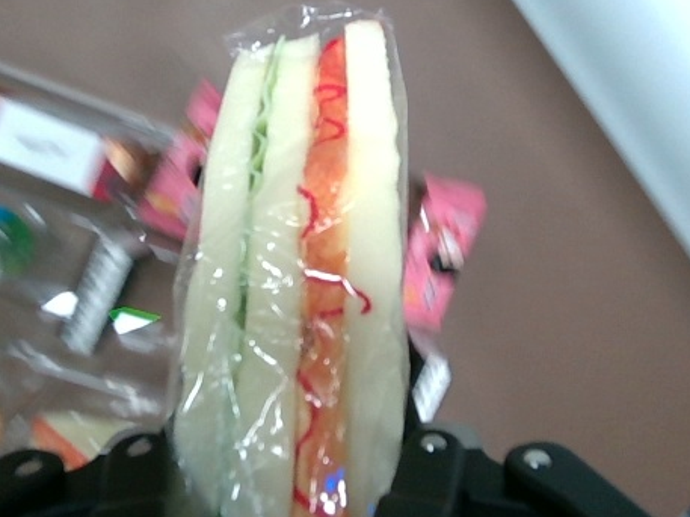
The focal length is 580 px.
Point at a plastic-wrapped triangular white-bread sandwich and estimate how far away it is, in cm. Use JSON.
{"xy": [295, 346], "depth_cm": 12.2}
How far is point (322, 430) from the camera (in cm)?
11.2
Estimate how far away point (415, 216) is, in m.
0.498
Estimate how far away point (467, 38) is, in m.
0.557
